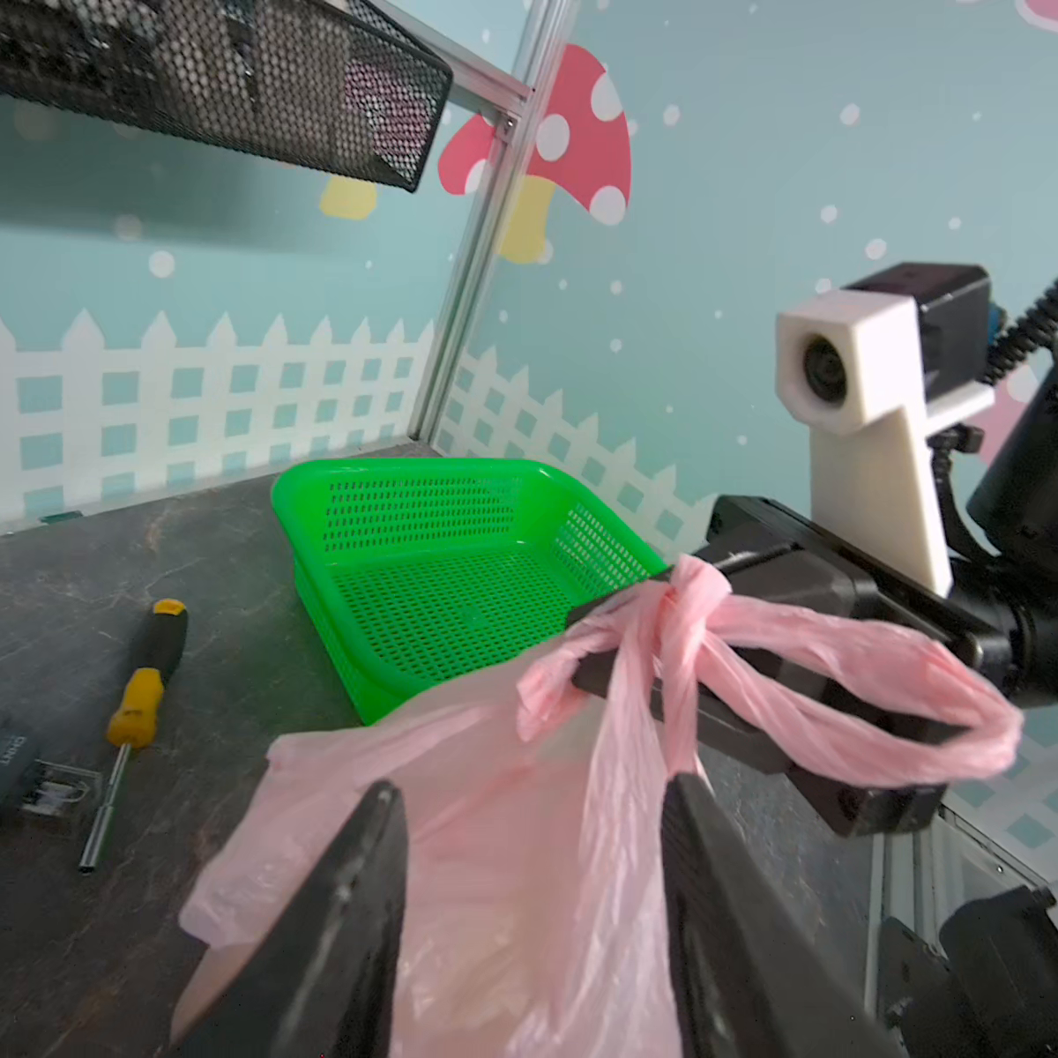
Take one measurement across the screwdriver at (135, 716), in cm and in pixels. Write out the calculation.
Real span ~ 17.5 cm
Opposite edges: (83, 873), (175, 600)
Span in the image = sqrt((175 - 83)**2 + (873 - 600)**2) = 288 px
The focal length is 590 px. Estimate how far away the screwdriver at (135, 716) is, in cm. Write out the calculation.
Distance from the camera = focal length * real span / span in the image = 590 * 17.5 / 288 = 35.9 cm
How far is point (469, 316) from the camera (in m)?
0.853
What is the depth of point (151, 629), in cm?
42.5
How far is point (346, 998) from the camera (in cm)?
7.1
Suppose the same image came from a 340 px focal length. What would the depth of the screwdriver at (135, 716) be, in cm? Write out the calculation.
Distance from the camera = focal length * real span / span in the image = 340 * 17.5 / 288 = 20.7 cm
